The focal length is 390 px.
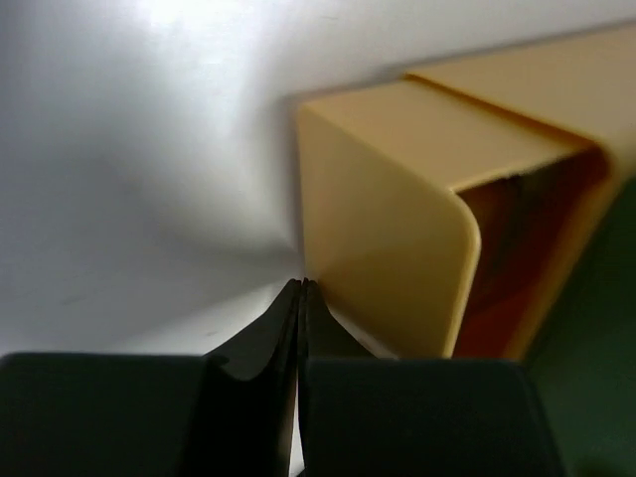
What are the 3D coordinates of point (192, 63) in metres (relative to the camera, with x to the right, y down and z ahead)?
(-0.031, -0.045, 0.096)

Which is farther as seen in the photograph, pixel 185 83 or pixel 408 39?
pixel 408 39

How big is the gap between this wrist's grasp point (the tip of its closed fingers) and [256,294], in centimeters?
1.9

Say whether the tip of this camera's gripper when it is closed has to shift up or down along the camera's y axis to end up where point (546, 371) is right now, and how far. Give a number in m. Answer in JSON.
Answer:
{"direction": "down", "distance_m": 0.019}

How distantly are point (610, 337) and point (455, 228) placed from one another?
5.1 cm

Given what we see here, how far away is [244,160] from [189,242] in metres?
0.032

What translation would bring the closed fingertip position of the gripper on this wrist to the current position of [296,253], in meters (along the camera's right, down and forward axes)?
(-0.002, -0.013, 0.004)

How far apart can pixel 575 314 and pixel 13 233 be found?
0.141 m

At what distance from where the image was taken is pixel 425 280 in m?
0.087

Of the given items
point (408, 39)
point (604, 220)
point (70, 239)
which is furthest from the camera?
point (408, 39)

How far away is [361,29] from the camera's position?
0.373ft

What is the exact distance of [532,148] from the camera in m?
0.084

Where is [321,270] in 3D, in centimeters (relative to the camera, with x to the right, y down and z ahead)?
(0.1, 0.9, 13.4)

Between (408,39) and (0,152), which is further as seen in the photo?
(408,39)

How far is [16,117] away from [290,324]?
0.255 feet

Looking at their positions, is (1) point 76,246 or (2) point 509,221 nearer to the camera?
(1) point 76,246

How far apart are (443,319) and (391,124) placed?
0.158 feet

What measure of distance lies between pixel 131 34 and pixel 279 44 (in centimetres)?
3.7

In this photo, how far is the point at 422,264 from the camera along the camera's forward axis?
3.40 inches

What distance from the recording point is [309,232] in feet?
0.431

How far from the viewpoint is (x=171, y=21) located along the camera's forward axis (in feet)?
0.289

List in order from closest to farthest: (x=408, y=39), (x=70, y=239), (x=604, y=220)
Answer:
1. (x=604, y=220)
2. (x=70, y=239)
3. (x=408, y=39)

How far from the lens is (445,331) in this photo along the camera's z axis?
88 millimetres

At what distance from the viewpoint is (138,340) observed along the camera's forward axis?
0.447 feet

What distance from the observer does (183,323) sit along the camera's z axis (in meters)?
0.143

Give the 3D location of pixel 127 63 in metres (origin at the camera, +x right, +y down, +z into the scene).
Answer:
(-0.044, -0.042, 0.088)

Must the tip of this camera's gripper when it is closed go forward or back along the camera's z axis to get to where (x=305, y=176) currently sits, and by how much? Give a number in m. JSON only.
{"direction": "back", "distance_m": 0.029}
